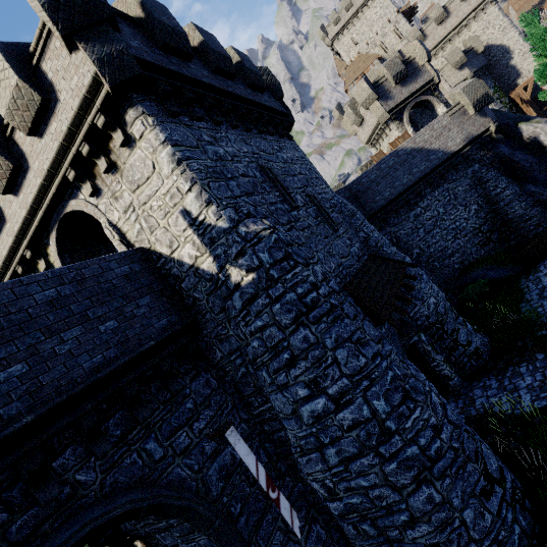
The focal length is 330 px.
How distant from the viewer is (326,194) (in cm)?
1492

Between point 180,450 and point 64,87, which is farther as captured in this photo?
point 64,87

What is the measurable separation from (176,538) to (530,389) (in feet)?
37.6

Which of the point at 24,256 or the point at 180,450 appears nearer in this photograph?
the point at 180,450

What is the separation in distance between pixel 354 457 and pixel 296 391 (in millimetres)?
1882

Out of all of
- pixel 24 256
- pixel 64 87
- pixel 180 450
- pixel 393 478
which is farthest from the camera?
pixel 24 256

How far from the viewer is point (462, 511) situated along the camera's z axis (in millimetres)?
6781

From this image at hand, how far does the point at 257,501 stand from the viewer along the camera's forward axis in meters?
8.08

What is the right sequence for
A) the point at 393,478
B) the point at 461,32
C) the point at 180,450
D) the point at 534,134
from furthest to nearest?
the point at 461,32
the point at 534,134
the point at 180,450
the point at 393,478

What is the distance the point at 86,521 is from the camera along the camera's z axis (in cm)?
558

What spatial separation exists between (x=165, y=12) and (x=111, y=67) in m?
3.88

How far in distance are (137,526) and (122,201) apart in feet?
27.3

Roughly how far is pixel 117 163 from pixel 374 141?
26.4 metres

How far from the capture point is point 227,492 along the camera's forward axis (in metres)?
7.70

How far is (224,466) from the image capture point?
26.2 feet

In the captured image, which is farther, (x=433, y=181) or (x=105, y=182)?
(x=433, y=181)

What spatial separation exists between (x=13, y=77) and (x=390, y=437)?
40.9 ft

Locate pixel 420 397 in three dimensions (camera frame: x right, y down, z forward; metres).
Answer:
(3.34, 2.82, 7.35)

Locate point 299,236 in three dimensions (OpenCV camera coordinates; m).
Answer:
(0.85, -1.16, 10.25)

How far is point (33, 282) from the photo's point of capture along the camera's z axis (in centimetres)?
681

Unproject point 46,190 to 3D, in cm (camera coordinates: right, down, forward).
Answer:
(-679, -248, 993)

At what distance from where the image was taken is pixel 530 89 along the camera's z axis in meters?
32.3

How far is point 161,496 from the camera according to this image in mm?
6523
